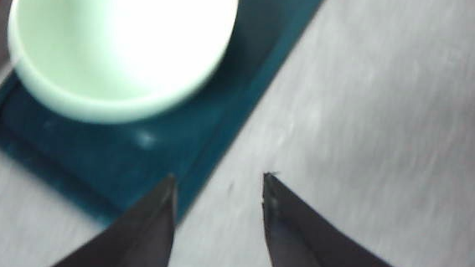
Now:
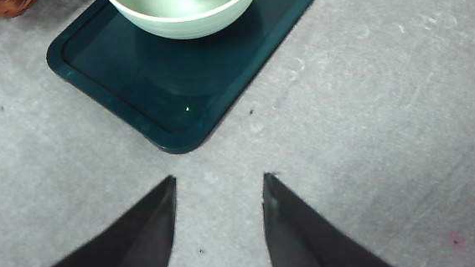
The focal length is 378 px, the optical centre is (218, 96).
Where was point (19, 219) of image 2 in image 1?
out of view
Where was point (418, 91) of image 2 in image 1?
[436, 156]
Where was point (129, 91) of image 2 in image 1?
[83, 166]
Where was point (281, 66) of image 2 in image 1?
[265, 124]
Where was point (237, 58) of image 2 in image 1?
[211, 116]
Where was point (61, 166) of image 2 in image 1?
[12, 264]
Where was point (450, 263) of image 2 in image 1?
out of view
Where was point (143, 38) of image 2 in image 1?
hidden
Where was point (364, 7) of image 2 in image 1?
[370, 36]
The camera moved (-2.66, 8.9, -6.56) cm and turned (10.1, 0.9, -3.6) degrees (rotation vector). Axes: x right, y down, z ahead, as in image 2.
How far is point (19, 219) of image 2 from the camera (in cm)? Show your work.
Same point in image 1: out of view, so can't triangulate
Depth ≈ 27.3 cm
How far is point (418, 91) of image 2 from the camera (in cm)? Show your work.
Same point in image 1: (436, 156)
Lens distortion: small
Corrected for the turn = (436, 156) rotated by (-10.1, -0.9, 3.6) degrees = (432, 240)
Disparity in y = 240 − 91 = 149 px
Pixels from centre = 240 − 96 = 144 px
Depth = (focal length × move down − pixels from centre × move ahead) / disparity = (378 × 8.9 − 144 × (-6.56)) / 149 = (3364.2 − (-944.64)) / 149 = 4308.84 / 149 = 28.9 cm
